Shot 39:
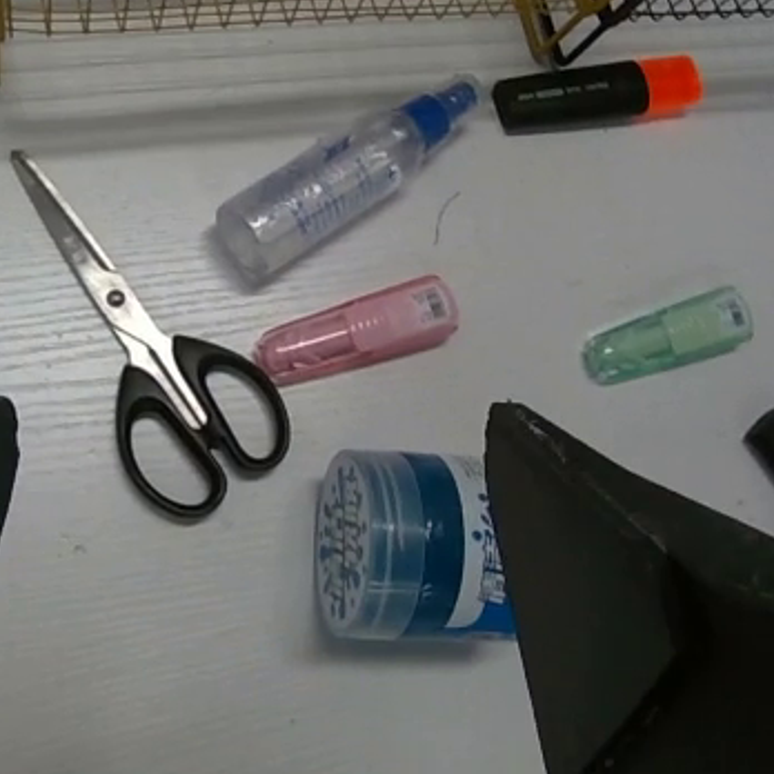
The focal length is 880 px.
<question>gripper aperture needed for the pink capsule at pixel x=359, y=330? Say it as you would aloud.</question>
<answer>one inch</answer>
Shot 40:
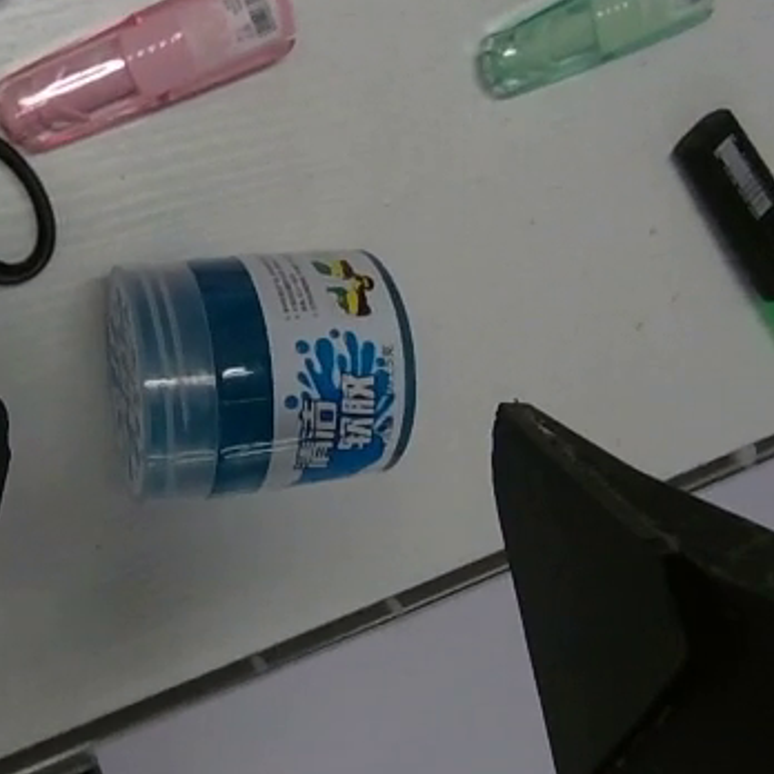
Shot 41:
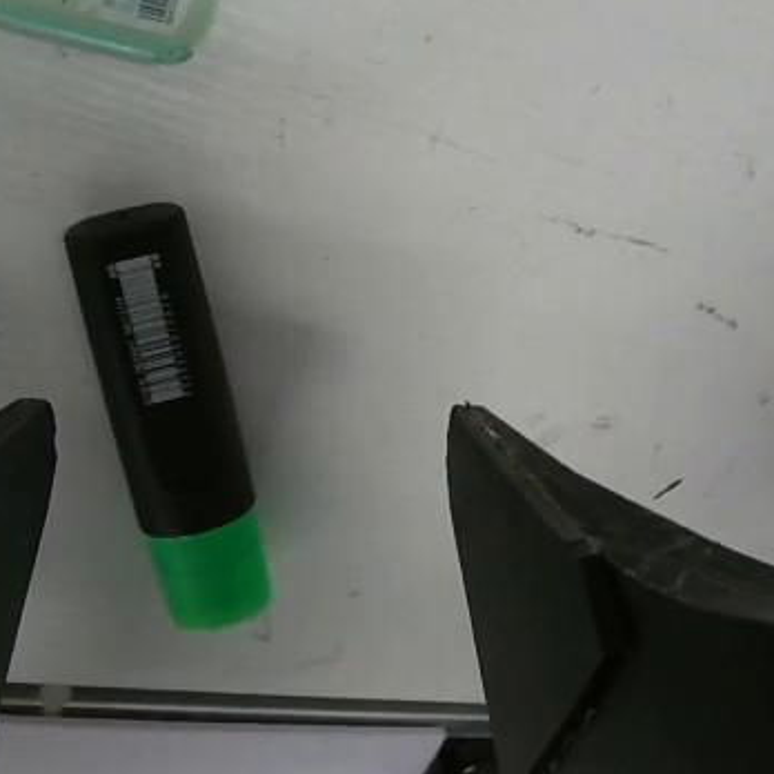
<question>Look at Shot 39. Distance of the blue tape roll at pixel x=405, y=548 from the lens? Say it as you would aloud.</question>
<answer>eleven inches</answer>
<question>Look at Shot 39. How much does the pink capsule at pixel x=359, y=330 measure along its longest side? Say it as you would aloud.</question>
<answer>three inches</answer>
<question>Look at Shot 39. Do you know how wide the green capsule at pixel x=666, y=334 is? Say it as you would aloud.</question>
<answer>one inch</answer>
